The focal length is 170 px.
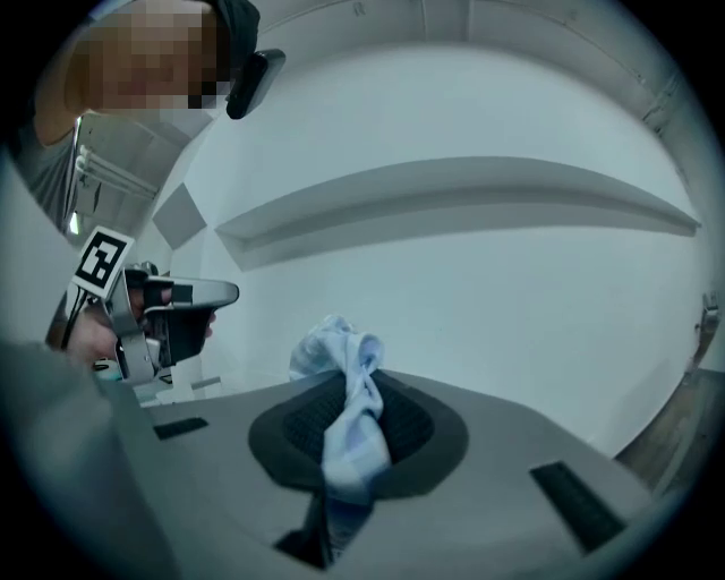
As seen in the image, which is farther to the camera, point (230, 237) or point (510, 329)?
point (230, 237)

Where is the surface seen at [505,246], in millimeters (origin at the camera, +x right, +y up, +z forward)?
(432, 125, 418)

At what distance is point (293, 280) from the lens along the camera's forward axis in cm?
57.2

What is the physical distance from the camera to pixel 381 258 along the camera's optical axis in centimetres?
50.7

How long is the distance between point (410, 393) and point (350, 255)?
486 millimetres

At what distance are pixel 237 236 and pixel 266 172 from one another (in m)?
0.30

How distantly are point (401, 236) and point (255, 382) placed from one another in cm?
76.0

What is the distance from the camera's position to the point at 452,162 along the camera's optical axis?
354 millimetres

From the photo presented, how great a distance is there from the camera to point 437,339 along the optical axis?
0.44 meters

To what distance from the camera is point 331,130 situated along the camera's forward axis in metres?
0.44

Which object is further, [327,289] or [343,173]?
[327,289]

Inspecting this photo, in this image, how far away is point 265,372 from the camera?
0.56 metres

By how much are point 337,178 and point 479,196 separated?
45.0 cm

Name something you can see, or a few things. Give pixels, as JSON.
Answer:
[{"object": "pale blue checked cloth", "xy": [341, 355]}]

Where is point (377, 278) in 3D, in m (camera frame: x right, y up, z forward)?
(0.046, 0.029, 0.502)

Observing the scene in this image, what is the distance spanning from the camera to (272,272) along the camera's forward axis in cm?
60.1

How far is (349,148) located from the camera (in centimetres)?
40.5

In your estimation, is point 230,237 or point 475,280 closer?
point 475,280
